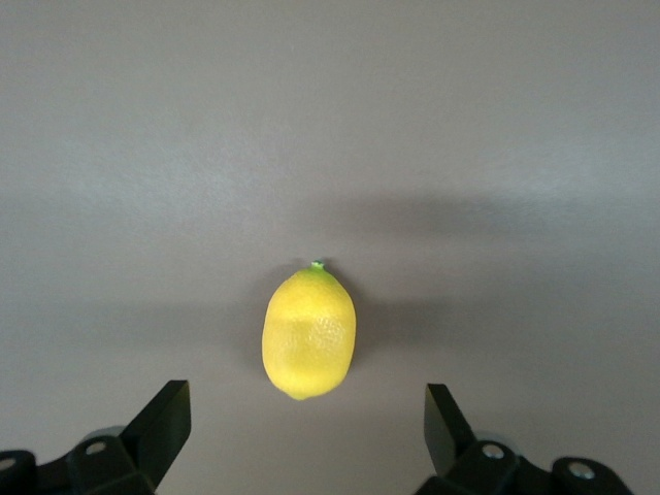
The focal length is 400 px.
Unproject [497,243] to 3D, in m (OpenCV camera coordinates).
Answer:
(0.123, -0.006, 0.299)

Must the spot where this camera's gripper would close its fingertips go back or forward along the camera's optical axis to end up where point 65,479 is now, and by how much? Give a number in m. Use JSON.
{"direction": "back", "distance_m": 0.065}

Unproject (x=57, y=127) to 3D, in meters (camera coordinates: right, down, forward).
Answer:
(-0.197, -0.089, 0.282)

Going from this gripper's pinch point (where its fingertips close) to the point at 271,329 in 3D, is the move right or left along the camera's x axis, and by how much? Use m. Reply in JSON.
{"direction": "left", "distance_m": 0.029}

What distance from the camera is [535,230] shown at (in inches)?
11.71

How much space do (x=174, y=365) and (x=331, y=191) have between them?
0.179 metres

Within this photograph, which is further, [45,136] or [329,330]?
[45,136]

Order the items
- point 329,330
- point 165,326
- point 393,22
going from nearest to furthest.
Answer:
point 329,330 → point 393,22 → point 165,326

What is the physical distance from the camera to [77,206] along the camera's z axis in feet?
0.950

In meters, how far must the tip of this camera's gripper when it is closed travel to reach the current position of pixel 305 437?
0.174

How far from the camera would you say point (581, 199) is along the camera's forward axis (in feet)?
0.968

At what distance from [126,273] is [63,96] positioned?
0.434ft

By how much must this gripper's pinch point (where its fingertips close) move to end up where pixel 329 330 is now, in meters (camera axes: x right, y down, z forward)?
(0.008, -0.013, 0.085)

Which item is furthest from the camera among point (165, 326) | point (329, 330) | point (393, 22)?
point (165, 326)

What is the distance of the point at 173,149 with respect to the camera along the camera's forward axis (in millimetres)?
286

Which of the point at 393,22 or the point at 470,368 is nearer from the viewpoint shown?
the point at 393,22

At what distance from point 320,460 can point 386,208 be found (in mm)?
206

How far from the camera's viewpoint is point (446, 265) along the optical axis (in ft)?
0.985

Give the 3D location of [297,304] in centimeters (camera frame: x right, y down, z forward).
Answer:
(-2.2, 3.3, 25.1)

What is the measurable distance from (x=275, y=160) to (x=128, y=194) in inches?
4.35

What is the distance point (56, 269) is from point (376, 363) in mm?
251

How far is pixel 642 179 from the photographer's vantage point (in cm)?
29.4

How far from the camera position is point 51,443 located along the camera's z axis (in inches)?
12.30

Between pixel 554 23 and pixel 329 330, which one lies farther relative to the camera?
pixel 554 23

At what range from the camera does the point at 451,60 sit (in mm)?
281

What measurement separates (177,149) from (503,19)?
248 mm

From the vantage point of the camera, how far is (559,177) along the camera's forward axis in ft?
0.961
